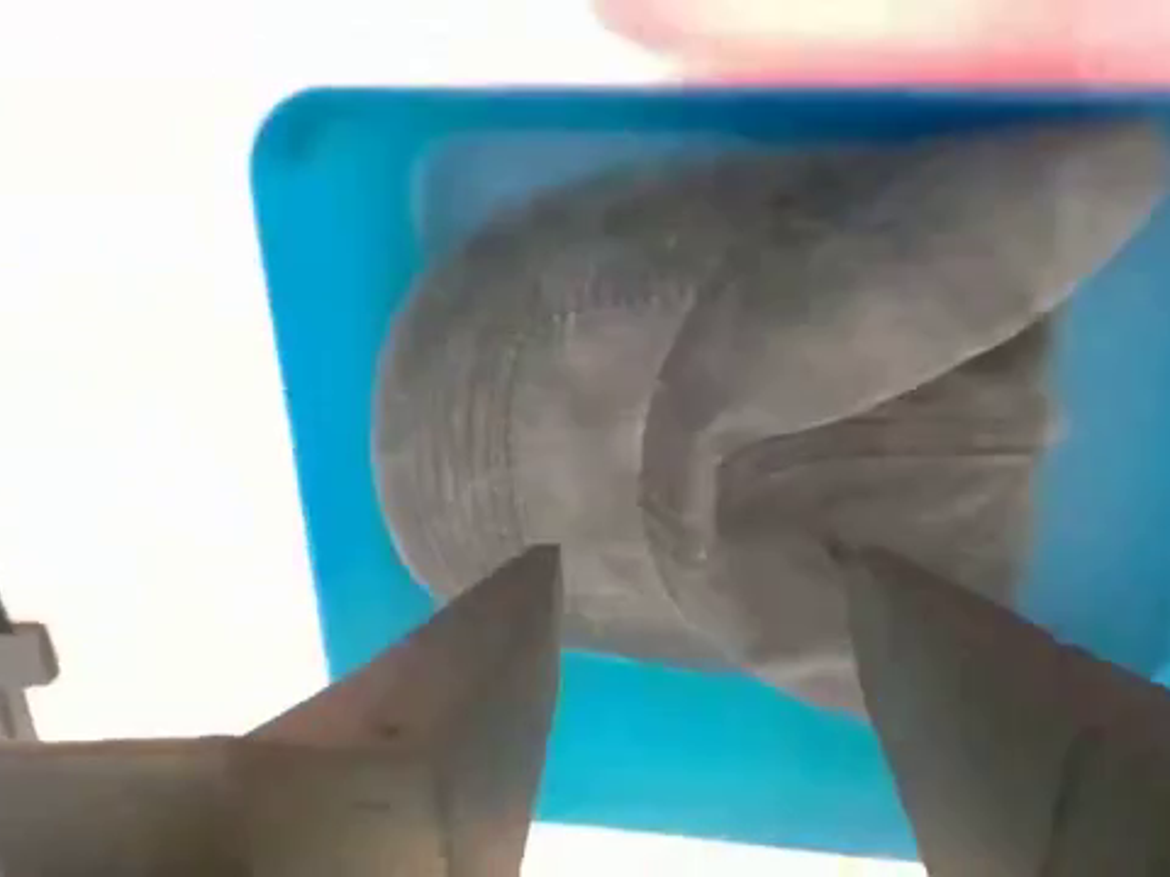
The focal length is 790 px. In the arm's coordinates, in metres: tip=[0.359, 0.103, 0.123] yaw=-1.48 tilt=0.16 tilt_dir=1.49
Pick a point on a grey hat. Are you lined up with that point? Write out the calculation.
Grey hat: at (717, 439)
Where the gripper would land: (736, 409)
Offset right in the picture ≈ -0.005 m
Offset up in the picture ≈ -0.008 m
Picture right, in the arm's axes = (cos(yaw), sin(yaw)) = (cos(-1.48), sin(-1.48)) = (0.091, -0.996)
Picture up, in the arm's axes = (-sin(yaw), cos(yaw)) = (0.996, 0.091)
Move = offset right × picture right + offset up × picture up = -0.005 × (0.091, -0.996) + (-0.008) × (0.996, 0.091) = (-0.008, 0.004) m
Goal = tip + move = (0.359, 0.103) + (-0.008, 0.004) = (0.351, 0.107) m
Distance to move = √((-0.008)² + 0.004²) = 0.009 m
Lined up (within 0.02 m)? 0.009 < 0.02, so yes
